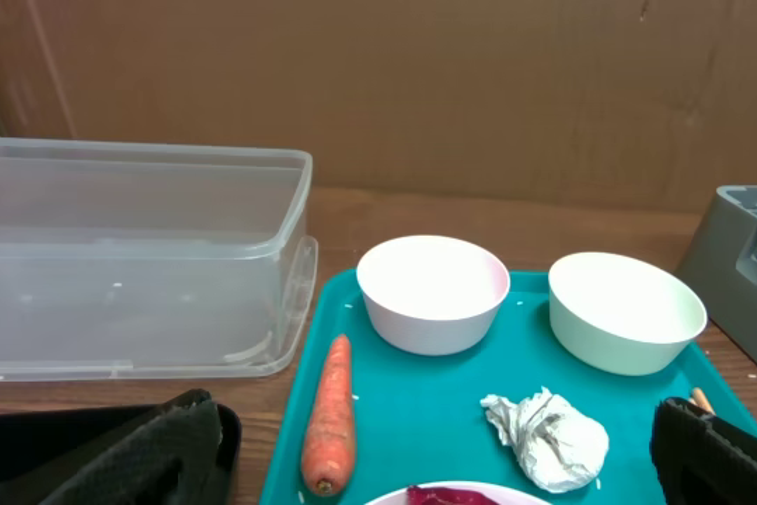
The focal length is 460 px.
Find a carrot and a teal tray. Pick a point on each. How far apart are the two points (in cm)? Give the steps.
Carrot: pixel (328, 450), depth: about 23.5 cm
Teal tray: pixel (428, 441), depth: about 27.9 cm
Gap across the image: about 5.2 cm
Depth gap = 27.9 - 23.5 = 4.4 cm
Distance = sqrt(gap across the image^2 + depth gap^2) = sqrt(5.2^2 + 4.4^2) = 6.8 cm
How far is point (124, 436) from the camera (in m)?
0.070
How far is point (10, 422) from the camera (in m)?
0.226
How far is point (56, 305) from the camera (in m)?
0.271
